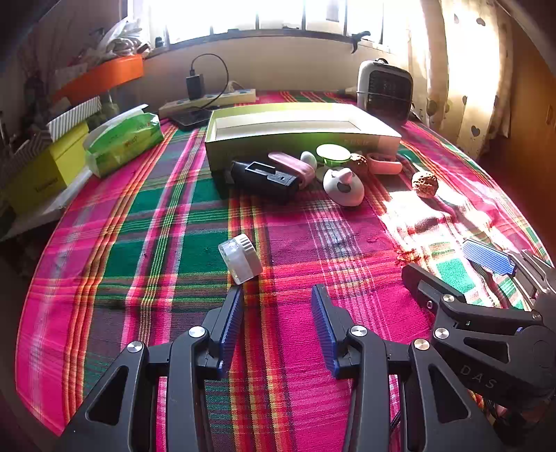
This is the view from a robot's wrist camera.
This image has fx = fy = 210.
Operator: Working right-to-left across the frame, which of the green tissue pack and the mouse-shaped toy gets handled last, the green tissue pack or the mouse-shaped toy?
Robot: the green tissue pack
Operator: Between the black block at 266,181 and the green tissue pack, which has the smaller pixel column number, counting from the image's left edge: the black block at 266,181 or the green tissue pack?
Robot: the green tissue pack
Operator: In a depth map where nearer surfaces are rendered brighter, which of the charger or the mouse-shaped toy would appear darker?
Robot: the charger
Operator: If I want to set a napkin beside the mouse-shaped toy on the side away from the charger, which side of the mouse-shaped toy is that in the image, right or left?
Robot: right
